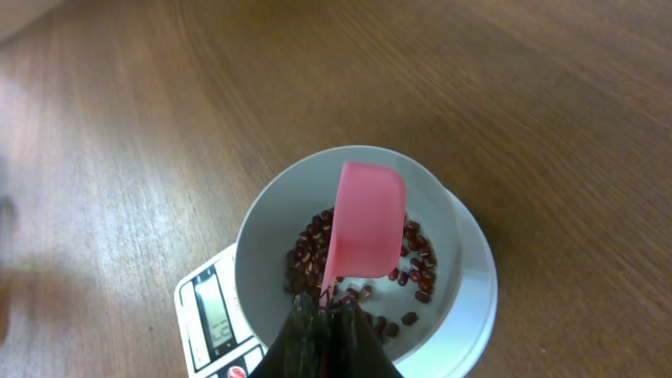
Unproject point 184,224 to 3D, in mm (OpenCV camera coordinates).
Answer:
(-141, 34, 322)

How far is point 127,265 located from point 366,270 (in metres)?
0.297

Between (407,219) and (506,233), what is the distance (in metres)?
0.076

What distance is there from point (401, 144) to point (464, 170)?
57 millimetres

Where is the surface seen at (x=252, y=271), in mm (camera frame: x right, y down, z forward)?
(-45, 47, 192)

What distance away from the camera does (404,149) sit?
28.8 cm

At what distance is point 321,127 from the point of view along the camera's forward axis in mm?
327

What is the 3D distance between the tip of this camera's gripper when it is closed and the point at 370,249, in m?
0.024

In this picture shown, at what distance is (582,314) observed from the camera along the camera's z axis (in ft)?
0.656

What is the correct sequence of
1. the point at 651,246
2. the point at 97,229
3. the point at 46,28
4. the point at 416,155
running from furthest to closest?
the point at 46,28 → the point at 97,229 → the point at 416,155 → the point at 651,246

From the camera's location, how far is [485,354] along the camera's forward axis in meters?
0.205

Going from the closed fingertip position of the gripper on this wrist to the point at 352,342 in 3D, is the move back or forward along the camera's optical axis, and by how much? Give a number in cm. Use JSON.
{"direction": "back", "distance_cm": 2.9}

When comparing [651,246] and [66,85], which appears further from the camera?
[66,85]

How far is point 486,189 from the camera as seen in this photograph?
0.252 m

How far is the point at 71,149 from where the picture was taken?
437mm

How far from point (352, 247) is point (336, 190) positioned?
0.392 ft

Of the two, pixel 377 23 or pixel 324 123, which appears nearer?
pixel 324 123

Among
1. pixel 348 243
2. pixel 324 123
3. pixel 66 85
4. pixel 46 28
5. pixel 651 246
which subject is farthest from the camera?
pixel 46 28

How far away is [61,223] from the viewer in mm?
377

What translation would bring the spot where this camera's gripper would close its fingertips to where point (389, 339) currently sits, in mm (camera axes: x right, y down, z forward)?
(31, 47, 89)

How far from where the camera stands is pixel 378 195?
11.3cm

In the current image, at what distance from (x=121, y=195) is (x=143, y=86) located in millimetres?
171

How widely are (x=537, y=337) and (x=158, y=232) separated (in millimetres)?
320

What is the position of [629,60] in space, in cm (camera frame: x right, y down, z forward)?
(23.3, -10.1, 26.6)

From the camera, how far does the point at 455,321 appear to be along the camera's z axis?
0.601ft

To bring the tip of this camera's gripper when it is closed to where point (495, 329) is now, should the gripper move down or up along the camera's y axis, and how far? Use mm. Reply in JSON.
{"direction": "down", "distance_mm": 52}

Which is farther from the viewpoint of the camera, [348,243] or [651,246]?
[651,246]
